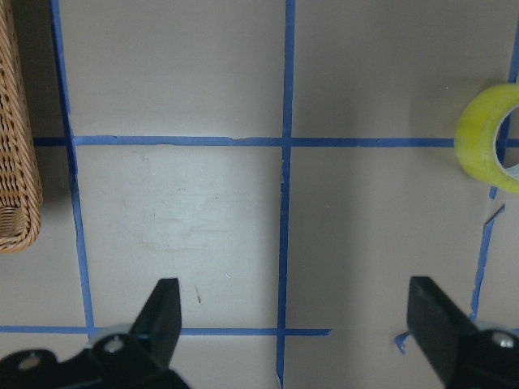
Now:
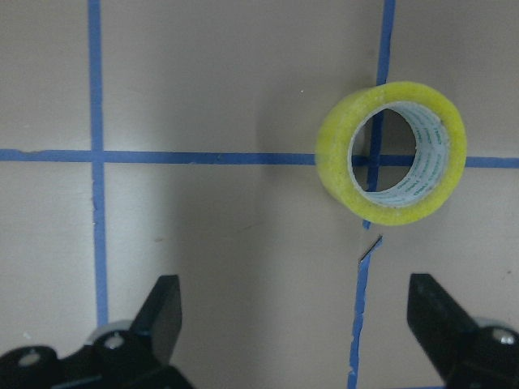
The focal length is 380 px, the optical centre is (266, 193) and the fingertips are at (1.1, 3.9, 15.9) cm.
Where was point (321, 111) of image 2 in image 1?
[461, 104]
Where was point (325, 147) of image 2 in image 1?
[469, 133]
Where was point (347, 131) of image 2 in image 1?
[494, 121]
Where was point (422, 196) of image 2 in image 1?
out of view
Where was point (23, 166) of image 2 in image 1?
[232, 149]
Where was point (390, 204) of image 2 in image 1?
out of view
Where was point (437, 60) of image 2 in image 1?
out of view
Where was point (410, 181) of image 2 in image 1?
out of view
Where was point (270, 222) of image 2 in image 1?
[414, 192]
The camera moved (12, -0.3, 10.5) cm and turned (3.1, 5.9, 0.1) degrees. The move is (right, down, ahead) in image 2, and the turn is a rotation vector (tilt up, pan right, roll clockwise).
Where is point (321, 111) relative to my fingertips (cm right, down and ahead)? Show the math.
Match in image 1: (461, 104)
Lens distortion: small
Without the rotation = (461, 104) rotated by (-3.1, -5.9, -0.1) degrees = (412, 129)
Shift in x = 412 - 321 = 91 px
Pixels from centre = 412 - 266 = 146 px
Depth = (focal length · move right - pixels from centre · move ahead) / shift = (380 · 12 - 146 · 10.5) / 91 = (4560 - 1533) / 91 = 3027 / 91 = 33.3 cm
Right of the camera = (x - centre x) · depth / focal length = (321 - 266) · 33.3 / 380 = 4.8 cm
Down from the camera = (y - centre y) · depth / focal length = (111 - 193) · 33.3 / 380 = -7.2 cm
From the fingertips = (right, down, depth) - fingertips = (4.8, -7.2, 33.3) - (1.1, 3.9, 15.9) = (3.7, -11.1, 17.4) cm
Between the fingers? no
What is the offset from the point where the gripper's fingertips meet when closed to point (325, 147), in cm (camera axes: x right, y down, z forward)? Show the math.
Match in image 1: (469, 133)
Lens distortion: small
Without the rotation = (469, 133) rotated by (-3.1, -5.9, -0.1) degrees = (420, 156)
Shift in x = 420 - 325 = 95 px
Pixels from centre = 420 - 266 = 154 px
Depth = (focal length · move right - pixels from centre · move ahead) / shift = (380 · 12 - 154 · 10.5) / 95 = (4560 - 1617) / 95 = 2943 / 95 = 31.0 cm
Right of the camera = (x - centre x) · depth / focal length = (325 - 266) · 31.0 / 380 = 4.8 cm
Down from the camera = (y - centre y) · depth / focal length = (147 - 193) · 31.0 / 380 = -3.8 cm
From the fingertips = (right, down, depth) - fingertips = (4.8, -3.8, 31.0) - (1.1, 3.9, 15.9) = (3.7, -7.7, 15.1) cm
Between the fingers? no
